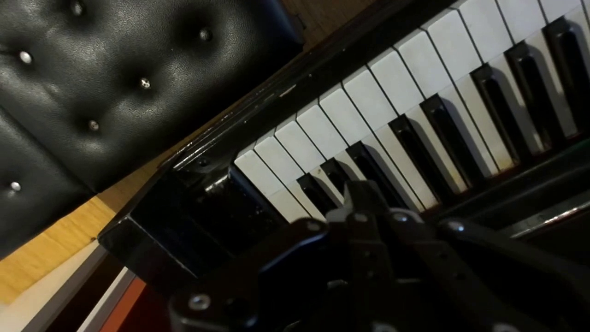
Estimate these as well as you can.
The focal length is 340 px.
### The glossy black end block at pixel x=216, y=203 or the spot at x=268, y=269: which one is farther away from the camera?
glossy black end block at pixel x=216, y=203

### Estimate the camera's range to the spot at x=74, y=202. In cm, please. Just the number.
68.5

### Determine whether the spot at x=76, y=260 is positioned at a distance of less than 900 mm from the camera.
no

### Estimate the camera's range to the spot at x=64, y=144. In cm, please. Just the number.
61.8

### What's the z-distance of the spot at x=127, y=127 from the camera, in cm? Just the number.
59.7

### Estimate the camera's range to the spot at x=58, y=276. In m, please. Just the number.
1.201

